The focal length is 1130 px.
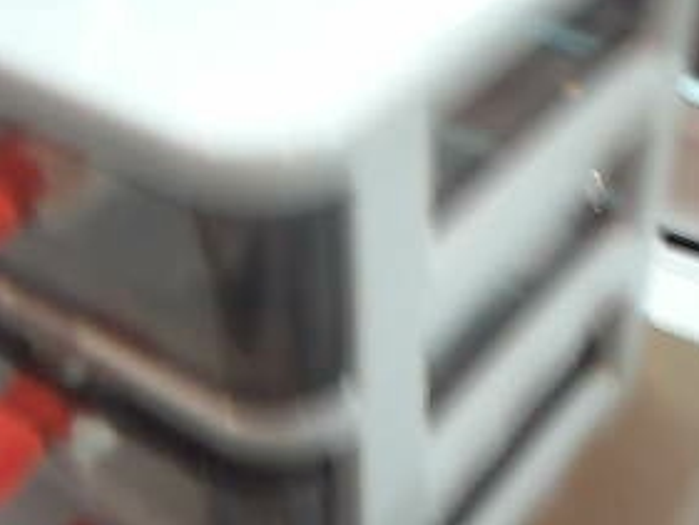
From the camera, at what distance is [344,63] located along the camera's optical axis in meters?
0.175

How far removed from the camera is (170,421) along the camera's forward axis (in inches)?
8.00

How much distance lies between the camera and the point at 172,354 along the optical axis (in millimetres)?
194

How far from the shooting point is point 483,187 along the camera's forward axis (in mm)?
215

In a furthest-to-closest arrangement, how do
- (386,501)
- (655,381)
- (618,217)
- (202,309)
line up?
(655,381), (618,217), (386,501), (202,309)

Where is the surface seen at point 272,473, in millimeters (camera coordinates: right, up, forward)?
(-13, -37, 196)

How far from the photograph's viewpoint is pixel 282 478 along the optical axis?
197mm

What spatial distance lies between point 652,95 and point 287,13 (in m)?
0.118

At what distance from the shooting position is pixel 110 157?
6.70 inches

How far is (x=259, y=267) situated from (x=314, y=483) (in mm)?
48

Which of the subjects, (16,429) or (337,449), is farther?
(16,429)

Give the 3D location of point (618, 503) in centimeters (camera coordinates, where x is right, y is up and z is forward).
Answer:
(7.3, -6.6, 30.7)

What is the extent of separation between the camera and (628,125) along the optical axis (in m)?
0.266

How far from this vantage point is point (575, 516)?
0.304m

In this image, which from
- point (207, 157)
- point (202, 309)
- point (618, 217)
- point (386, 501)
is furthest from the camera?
point (618, 217)

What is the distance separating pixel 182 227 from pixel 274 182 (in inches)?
0.86

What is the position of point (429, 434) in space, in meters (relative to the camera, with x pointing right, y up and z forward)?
(0.016, -0.034, 0.225)

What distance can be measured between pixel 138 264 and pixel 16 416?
5.9 centimetres

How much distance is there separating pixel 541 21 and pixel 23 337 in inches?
4.62

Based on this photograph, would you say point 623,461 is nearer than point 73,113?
No

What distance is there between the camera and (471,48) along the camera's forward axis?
0.189 m

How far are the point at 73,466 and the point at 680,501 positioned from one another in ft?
0.546
